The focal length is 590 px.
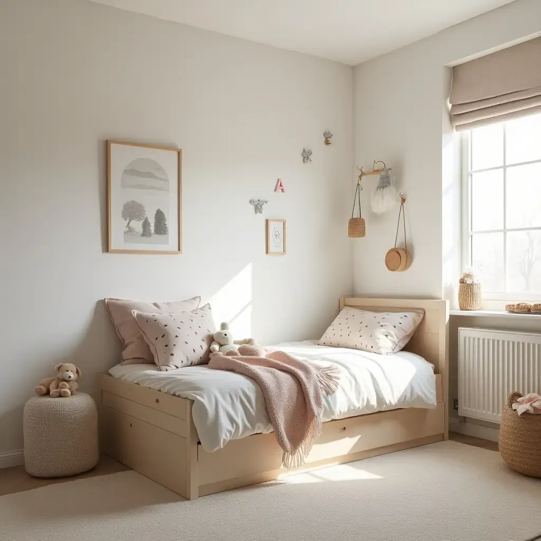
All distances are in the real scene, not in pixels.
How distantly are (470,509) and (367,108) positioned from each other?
2913mm

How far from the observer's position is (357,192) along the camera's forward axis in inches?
175

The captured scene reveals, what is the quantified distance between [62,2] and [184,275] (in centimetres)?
167

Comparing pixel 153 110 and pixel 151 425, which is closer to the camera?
pixel 151 425

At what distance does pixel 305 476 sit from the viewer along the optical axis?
2912 mm

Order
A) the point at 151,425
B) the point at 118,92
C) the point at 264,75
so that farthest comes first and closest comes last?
the point at 264,75
the point at 118,92
the point at 151,425

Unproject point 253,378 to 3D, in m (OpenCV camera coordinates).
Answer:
(-0.08, 0.51, 2.78)

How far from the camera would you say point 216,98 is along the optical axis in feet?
12.5

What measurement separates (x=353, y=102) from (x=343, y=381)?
237cm

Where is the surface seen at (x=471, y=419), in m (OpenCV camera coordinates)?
(1.26, 0.94, 3.73)

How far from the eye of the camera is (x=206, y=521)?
7.68ft

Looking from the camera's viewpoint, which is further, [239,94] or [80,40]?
[239,94]

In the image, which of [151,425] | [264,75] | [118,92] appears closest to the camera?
[151,425]

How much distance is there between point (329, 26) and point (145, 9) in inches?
45.0

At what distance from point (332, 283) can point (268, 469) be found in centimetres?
186

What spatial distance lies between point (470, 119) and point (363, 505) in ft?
8.02

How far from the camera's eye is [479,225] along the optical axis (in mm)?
3820

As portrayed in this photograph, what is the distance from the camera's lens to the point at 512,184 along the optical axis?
364cm

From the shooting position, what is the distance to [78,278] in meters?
3.30

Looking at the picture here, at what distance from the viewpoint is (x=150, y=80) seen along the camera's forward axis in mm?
3545

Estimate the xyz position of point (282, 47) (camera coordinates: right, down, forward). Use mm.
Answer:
(86, -1542, 4105)

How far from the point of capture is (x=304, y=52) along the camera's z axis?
419 centimetres

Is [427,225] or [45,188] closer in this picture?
[45,188]
